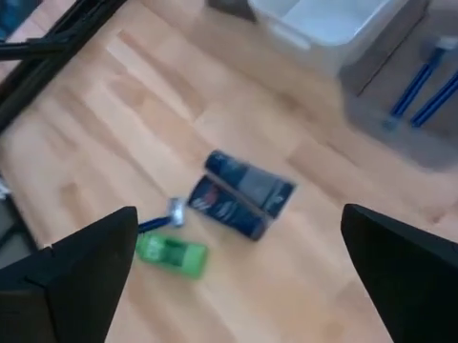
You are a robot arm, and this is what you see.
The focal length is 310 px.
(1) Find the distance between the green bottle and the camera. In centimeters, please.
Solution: 35.1
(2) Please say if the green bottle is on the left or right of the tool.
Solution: left
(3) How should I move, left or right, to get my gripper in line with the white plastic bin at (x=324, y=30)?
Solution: right
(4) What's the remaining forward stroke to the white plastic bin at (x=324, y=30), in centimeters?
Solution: 33.7
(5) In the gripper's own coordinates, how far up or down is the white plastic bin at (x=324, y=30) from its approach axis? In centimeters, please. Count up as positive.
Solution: 8.5
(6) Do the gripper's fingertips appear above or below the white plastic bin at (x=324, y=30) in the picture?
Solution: below
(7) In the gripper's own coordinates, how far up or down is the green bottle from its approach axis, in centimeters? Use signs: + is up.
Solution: -15.3
